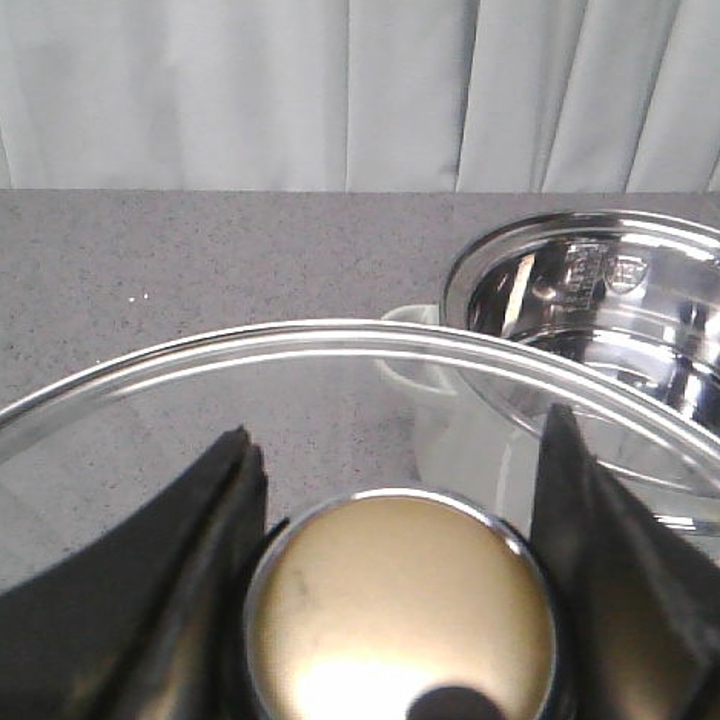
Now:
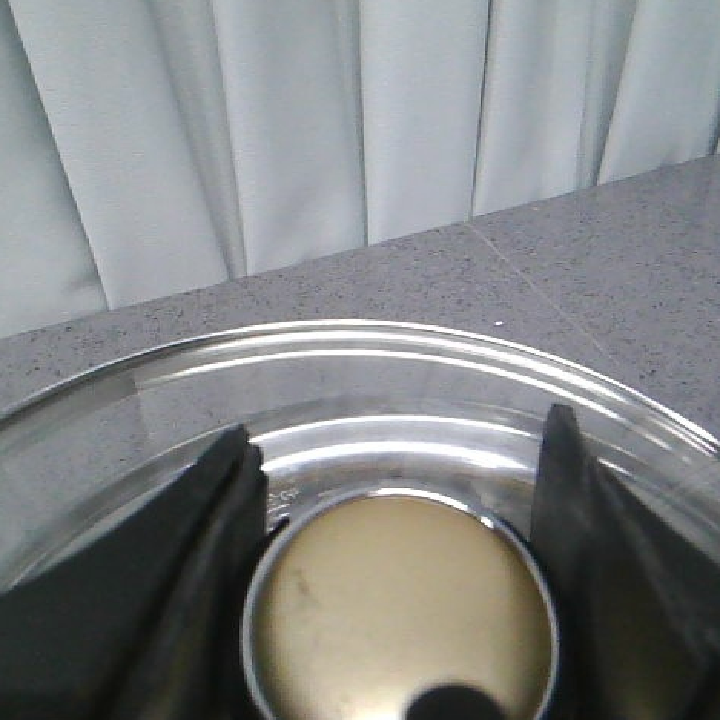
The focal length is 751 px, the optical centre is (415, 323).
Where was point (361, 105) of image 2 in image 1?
[650, 93]
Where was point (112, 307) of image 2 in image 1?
[457, 192]
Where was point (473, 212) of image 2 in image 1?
[706, 188]
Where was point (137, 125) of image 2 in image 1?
[515, 77]
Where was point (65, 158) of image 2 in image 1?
[470, 90]
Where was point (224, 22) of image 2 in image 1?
[586, 24]
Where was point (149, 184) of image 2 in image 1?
[508, 116]
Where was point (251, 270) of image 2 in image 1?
[544, 190]
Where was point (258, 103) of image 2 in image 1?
[587, 78]
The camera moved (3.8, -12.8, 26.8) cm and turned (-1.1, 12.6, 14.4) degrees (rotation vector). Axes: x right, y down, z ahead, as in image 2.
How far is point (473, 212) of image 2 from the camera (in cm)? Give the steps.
In image 1: (706, 188)
Lens distortion: small
Corrected for the turn = (706, 188) rotated by (1.1, -12.6, -14.4) degrees = (489, 136)
Shift in y = 136 - 212 = -76 px
Pixels from centre = 136 - 323 = -187 px
Depth = (focal length · move down - pixels from centre · move ahead) / shift = (751 · (-12.8) - (-187) · 26.8) / (-76) = (-9612.8 - (-5011.6)) / (-76) = -4601.2 / (-76) = 60.5 cm
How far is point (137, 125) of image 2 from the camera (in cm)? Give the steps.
In image 1: (515, 77)
Lens distortion: small
Corrected for the turn = (515, 77) rotated by (1.1, -12.6, -14.4) degrees = (284, 63)
Shift in x = 284 - 137 = 147 px
Pixels from centre = 284 - 415 = -131 px
Depth = (focal length · move right - pixels from centre · move ahead) / shift = (751 · 3.8 - (-131) · 26.8) / 147 = (2853.8 - (-3510.8)) / 147 = 6364.6 / 147 = 43.3 cm
